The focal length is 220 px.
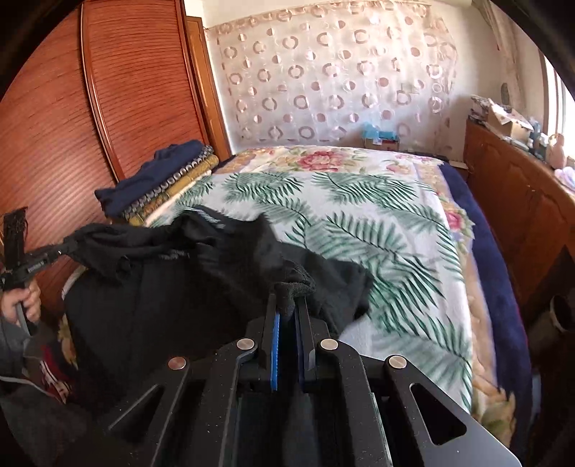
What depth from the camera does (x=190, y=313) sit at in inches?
5.83

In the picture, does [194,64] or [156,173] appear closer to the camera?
[156,173]

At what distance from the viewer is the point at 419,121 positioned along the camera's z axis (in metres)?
1.47

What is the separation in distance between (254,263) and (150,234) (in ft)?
0.42

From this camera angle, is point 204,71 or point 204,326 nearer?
point 204,326

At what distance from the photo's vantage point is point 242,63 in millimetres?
1617

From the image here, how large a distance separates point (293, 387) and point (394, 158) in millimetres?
1333

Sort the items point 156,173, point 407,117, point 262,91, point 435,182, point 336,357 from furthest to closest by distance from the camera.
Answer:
1. point 262,91
2. point 407,117
3. point 435,182
4. point 156,173
5. point 336,357

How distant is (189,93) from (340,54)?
1.25 m

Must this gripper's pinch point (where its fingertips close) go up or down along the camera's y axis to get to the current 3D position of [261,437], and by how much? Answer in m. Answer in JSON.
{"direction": "down", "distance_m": 0.070}

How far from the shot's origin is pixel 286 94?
5.739 ft

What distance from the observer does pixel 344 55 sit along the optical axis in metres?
1.33

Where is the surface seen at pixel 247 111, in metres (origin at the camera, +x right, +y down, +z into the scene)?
(-0.419, -1.358, 1.993)

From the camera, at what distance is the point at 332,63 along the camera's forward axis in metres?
1.42

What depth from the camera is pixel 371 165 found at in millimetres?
1076

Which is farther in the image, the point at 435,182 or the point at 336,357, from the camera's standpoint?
the point at 435,182

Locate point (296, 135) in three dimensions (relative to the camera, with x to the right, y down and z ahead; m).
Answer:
(0.079, -1.058, 2.005)

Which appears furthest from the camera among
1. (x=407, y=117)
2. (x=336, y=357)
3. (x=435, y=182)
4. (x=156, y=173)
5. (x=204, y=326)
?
(x=407, y=117)

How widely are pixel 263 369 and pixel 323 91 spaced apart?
2103mm

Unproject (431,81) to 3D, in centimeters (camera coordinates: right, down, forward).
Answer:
(115.4, -133.1, 118.2)

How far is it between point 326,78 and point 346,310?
6.691ft

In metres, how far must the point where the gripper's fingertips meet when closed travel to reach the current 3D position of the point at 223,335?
0.05

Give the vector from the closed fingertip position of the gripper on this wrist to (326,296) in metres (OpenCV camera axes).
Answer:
(0.024, -0.003, 0.020)

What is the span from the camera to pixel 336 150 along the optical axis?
50.90 inches

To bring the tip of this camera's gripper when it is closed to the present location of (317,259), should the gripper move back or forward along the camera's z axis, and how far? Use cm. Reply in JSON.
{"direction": "forward", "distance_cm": 4.4}

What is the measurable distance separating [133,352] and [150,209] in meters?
0.37

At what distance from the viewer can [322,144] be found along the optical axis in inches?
77.79
